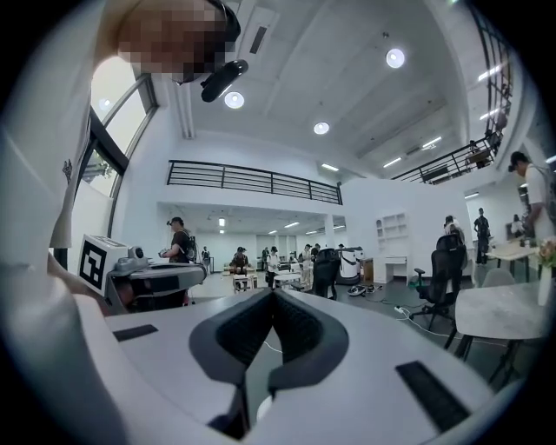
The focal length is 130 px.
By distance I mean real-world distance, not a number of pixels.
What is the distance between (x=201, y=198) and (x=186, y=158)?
1.49 m

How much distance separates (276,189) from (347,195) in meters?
2.82

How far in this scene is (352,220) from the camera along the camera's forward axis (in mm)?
4397

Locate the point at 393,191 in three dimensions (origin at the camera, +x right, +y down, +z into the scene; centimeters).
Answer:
(344.4, -96.8, 298.5)

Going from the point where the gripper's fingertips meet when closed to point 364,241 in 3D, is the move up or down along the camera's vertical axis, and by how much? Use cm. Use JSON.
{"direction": "down", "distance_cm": 48.5}

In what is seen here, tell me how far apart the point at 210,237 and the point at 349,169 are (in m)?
8.33

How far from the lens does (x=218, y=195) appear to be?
3209 mm

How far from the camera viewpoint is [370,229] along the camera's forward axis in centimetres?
366.7

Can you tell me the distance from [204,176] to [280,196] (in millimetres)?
2256

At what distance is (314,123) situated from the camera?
14.488 feet

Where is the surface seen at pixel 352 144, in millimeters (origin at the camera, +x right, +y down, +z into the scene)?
(3819, -3985, 5374)

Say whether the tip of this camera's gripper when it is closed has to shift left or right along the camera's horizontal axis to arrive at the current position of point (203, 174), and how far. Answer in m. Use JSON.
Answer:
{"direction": "left", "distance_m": 1.972}

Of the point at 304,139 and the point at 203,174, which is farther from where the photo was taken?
the point at 304,139

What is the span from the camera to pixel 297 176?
4556 mm

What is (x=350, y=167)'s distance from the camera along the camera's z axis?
5743 mm

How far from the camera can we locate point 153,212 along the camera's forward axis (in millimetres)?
2416

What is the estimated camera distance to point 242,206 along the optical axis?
3429 mm

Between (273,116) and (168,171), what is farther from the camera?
(273,116)

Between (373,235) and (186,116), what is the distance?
21.241 ft

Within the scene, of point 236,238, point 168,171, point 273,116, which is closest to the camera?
point 168,171

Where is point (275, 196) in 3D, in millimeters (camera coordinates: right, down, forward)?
(16, -833, 3834)

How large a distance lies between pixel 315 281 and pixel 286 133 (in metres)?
5.25

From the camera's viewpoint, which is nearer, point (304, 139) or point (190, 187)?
point (190, 187)

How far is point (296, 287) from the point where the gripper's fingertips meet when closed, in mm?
1792

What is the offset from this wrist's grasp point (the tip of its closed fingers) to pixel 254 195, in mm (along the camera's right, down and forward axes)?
(-583, -860, 3474)

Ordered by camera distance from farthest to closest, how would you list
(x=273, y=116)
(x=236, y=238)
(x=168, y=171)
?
(x=236, y=238) → (x=273, y=116) → (x=168, y=171)

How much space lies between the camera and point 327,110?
376.4cm
